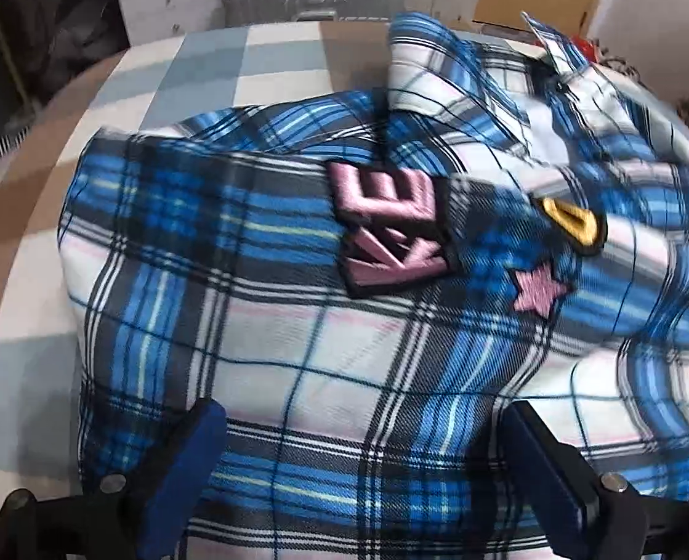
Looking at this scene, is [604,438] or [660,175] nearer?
[604,438]

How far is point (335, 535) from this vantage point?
9.5cm

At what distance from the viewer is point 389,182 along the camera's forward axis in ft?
0.37

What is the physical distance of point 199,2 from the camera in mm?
937

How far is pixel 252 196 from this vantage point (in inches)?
4.47

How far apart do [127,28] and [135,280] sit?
1.42 metres

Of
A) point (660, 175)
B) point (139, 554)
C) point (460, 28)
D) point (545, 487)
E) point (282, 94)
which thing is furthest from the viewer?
point (460, 28)

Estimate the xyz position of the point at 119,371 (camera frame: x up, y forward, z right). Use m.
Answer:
(-0.030, 0.110, -0.077)

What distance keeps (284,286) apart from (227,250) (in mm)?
22

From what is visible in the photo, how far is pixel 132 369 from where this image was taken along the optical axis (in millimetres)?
111

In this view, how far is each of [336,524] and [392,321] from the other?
2.55 inches

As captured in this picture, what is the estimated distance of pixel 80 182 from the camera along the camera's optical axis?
112 mm

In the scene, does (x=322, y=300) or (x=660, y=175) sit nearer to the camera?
(x=322, y=300)

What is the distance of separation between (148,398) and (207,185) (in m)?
0.07

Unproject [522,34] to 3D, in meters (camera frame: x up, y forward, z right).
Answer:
(1.286, 1.496, 0.889)

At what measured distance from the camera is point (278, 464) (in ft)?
0.35

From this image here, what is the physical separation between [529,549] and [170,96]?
0.33 meters

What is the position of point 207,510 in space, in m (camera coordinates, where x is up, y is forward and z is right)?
(-0.069, 0.095, -0.043)

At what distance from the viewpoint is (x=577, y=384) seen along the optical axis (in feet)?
0.40

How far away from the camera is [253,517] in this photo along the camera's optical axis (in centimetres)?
9.6

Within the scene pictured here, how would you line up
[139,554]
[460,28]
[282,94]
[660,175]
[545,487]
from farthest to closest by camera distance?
[460,28], [282,94], [660,175], [545,487], [139,554]

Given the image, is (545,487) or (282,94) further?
(282,94)
